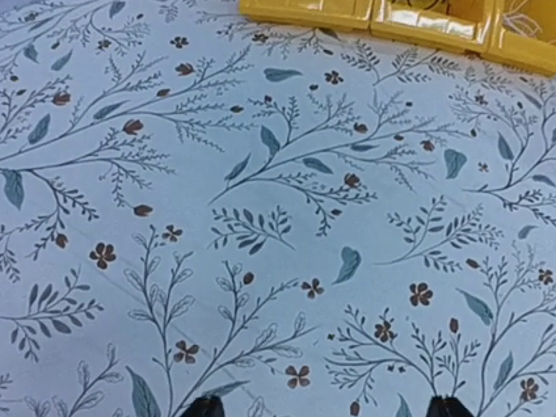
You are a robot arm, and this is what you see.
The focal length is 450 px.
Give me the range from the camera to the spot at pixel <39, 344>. 8.9 in
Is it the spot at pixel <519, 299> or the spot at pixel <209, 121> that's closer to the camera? the spot at pixel <519, 299>
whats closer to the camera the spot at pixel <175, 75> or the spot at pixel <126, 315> the spot at pixel <126, 315>
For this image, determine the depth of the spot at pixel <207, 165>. 12.0 in
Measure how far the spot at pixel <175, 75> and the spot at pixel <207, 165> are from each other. 4.0 in
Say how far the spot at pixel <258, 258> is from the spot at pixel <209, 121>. 4.7 in
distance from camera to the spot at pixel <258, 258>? 10.7 in
